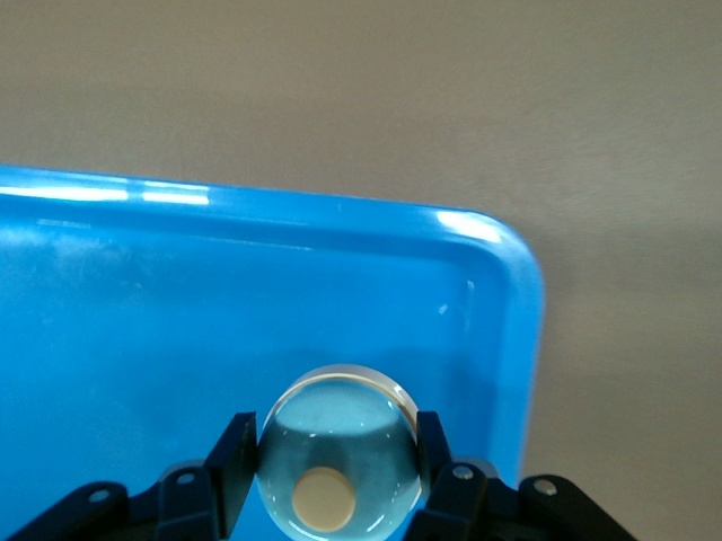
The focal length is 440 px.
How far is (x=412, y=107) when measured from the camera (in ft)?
0.671

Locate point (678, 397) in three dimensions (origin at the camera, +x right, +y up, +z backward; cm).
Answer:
(15.4, -6.1, -21.2)

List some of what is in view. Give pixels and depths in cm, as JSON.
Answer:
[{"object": "light-blue bell", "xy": [340, 475], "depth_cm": 13.2}, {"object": "tray floor", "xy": [137, 293], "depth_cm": 21.6}]

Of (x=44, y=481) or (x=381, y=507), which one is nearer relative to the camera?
(x=381, y=507)

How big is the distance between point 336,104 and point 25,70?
15.4 cm

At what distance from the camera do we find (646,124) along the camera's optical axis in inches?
7.89

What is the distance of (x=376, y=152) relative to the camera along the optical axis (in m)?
0.207

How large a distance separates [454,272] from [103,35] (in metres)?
0.203

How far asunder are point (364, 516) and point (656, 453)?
0.166 metres

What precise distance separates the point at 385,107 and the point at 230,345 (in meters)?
0.138

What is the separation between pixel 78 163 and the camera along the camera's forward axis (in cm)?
21.5

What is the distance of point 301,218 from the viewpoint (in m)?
0.180

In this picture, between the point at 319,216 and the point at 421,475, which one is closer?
the point at 421,475

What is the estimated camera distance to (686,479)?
0.708 feet

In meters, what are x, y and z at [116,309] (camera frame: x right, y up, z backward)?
(-0.124, -0.019, -0.217)

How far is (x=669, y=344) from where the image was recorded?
0.688ft

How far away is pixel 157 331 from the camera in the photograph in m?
0.218

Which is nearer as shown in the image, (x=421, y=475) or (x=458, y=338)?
(x=421, y=475)
